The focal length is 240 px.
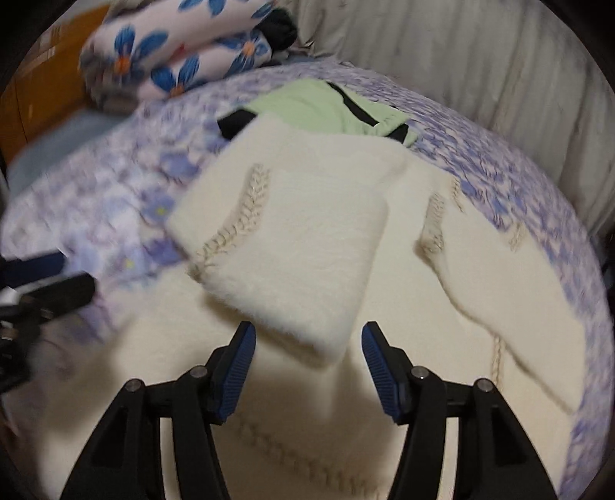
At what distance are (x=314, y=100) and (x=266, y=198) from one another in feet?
1.052

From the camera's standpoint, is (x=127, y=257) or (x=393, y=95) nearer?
(x=127, y=257)

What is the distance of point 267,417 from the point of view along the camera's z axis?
0.115 meters

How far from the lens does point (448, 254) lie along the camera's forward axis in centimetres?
21.6

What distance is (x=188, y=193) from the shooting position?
0.183 metres

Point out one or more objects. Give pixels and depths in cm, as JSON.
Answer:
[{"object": "fluffy cream cardigan", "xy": [481, 292], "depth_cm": 20.3}, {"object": "folded sleeve", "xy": [300, 245], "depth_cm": 14.5}]

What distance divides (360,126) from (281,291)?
0.358 metres

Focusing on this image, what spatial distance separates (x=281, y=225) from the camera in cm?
15.5

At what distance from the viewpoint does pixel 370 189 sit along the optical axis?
196 millimetres

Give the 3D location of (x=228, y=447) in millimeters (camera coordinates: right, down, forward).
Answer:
(-45, 103, 99)

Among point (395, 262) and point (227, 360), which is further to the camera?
point (395, 262)

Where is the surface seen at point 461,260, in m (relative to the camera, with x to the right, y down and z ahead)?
(0.171, -0.005, 0.223)

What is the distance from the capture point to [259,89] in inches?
18.56

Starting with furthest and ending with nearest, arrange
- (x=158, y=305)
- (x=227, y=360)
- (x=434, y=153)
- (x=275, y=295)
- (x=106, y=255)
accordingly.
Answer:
(x=434, y=153)
(x=106, y=255)
(x=158, y=305)
(x=275, y=295)
(x=227, y=360)

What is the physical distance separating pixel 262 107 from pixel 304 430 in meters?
0.413

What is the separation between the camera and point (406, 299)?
17.9 cm

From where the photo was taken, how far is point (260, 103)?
32.4 cm

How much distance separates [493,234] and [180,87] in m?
0.784
